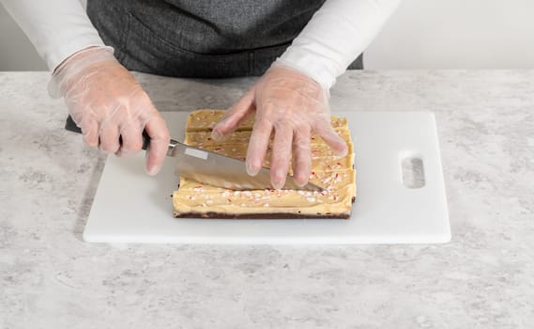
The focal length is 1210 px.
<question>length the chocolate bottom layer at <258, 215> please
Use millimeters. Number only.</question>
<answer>203</answer>
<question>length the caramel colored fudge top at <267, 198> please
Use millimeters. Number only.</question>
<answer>202</answer>
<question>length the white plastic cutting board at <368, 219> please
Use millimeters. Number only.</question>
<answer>421</answer>
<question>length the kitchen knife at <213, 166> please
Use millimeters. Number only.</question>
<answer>311</answer>
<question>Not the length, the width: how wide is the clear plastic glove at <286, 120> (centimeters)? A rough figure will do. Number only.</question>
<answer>14</answer>
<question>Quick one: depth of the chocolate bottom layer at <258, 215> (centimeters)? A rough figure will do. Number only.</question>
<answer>142</answer>
